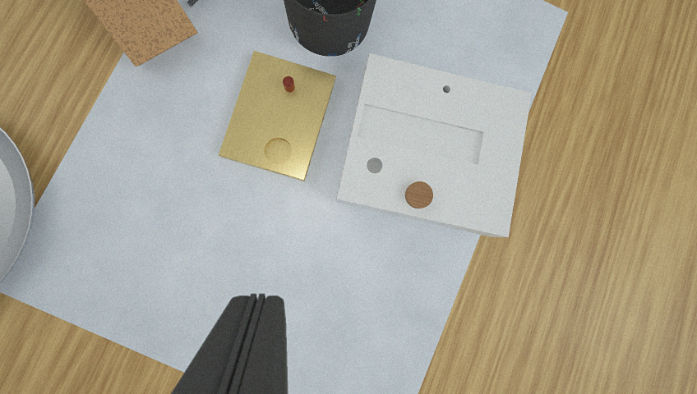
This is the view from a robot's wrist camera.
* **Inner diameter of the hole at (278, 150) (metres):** 0.025 m
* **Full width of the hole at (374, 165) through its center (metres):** 0.014 m
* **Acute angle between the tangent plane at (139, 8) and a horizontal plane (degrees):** 34 deg
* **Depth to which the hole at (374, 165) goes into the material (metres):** 0.014 m
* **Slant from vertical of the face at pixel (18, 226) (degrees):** 76 deg
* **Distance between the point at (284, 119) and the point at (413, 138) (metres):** 0.120 m
